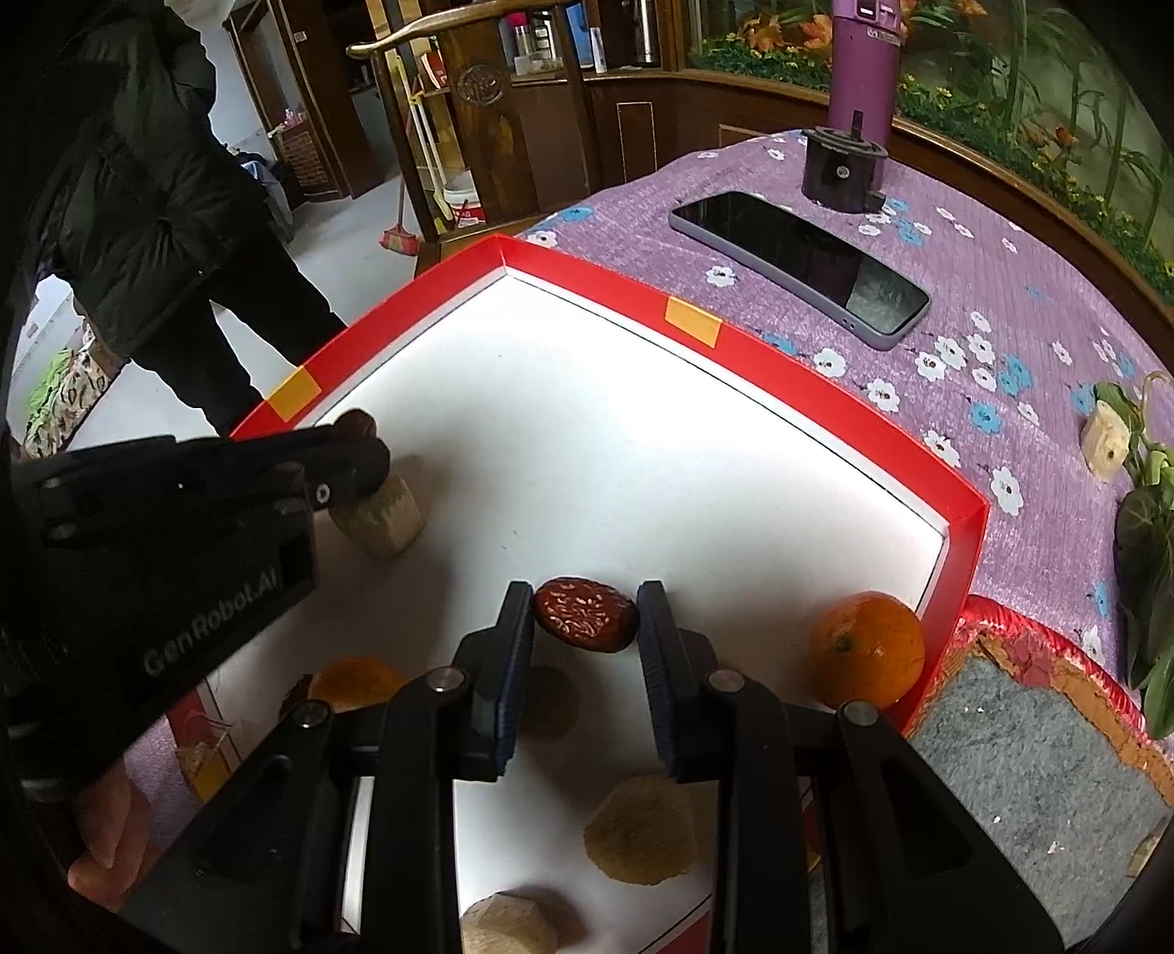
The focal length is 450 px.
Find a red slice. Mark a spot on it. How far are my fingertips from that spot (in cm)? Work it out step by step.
Where the fingertips would meet: pixel (585, 608), depth ≈ 12.9 cm
Red slice: pixel (585, 613), depth ≈ 10.7 cm
Ahead = object depth - fingertip depth = 10.7 - 12.9 = -2.2 cm
Right of the fingertips ≈ 0.0 cm
Down from the fingertips ≈ -0.5 cm
Total distance = sqrt(ahead^2 + right^2 + down^2) = sqrt((-2.2)^2 + 0.0^2 + (-0.5)^2) = 2.3 cm
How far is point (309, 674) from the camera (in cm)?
11.9
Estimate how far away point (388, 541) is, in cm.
13.8
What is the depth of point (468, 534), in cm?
14.9
